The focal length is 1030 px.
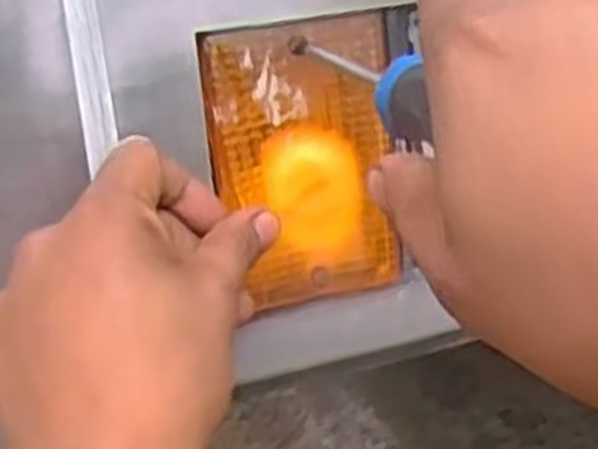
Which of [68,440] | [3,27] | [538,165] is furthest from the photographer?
[3,27]

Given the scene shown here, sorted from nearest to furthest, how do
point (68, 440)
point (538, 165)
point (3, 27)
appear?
point (538, 165), point (68, 440), point (3, 27)

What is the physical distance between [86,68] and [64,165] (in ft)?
0.122

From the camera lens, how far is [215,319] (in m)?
0.360

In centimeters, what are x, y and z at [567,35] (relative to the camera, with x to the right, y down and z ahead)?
(5.2, -3.7, 19.8)

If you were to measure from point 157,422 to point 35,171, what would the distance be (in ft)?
0.376

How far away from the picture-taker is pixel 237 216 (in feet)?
1.332

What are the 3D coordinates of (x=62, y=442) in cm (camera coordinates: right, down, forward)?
(-7.4, 6.8, 32.8)

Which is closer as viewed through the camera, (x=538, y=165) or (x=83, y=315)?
(x=538, y=165)

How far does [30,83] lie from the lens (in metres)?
0.379

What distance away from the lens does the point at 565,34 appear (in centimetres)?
19.9

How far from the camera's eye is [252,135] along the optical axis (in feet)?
1.344

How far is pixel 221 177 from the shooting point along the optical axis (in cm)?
41.5

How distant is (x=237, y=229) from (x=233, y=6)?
0.280ft

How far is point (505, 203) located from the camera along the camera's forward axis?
193 millimetres

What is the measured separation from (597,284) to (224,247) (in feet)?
0.746

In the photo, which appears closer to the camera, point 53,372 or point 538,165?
point 538,165

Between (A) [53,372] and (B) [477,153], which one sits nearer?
(B) [477,153]

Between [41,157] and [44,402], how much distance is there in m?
0.098

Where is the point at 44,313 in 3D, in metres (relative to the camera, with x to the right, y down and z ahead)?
(-0.083, 0.029, 0.342)

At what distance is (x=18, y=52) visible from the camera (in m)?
0.373

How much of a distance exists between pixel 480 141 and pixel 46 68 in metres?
0.224

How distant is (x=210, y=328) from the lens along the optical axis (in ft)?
1.169
